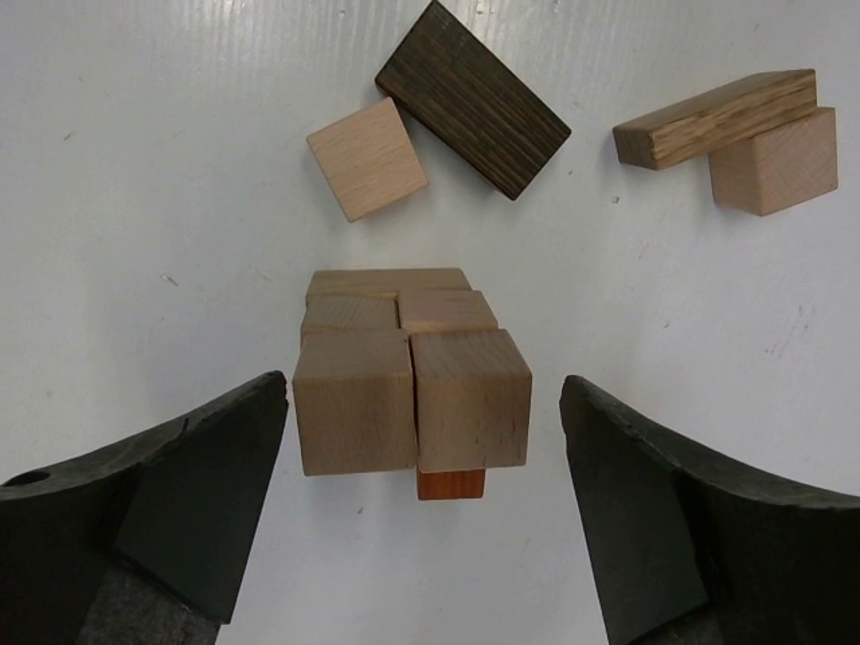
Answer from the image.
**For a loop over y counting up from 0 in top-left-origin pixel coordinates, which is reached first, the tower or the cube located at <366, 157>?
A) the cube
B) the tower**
A) the cube

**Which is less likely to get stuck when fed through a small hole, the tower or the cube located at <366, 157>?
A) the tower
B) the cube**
B) the cube

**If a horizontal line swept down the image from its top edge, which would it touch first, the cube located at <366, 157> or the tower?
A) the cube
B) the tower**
A) the cube

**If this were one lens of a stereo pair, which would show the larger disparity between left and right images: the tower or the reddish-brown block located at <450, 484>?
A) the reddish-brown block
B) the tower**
B) the tower

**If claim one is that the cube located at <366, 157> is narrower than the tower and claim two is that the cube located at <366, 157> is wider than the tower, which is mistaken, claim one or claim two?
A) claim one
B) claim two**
B) claim two

